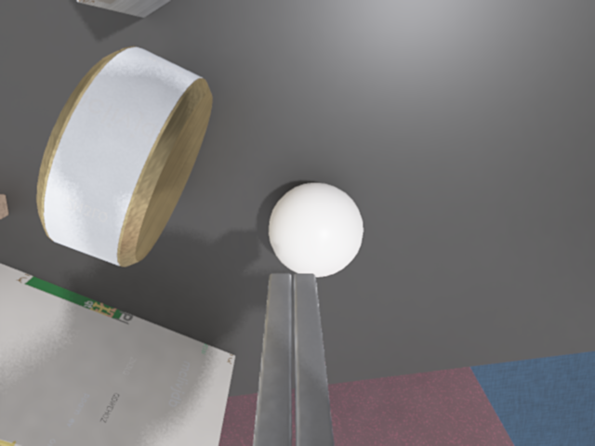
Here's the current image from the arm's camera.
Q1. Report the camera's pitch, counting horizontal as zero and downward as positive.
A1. Approximately 66 deg.

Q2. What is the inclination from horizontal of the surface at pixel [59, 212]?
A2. Approximately 15 deg.

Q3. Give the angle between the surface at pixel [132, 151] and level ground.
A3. Approximately 25 deg.

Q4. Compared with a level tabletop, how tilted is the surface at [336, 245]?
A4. Approximately 22 deg.

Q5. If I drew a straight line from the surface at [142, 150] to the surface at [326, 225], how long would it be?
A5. Approximately 8.4 cm.

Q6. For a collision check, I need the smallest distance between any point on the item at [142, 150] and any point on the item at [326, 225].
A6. Approximately 4.6 cm.

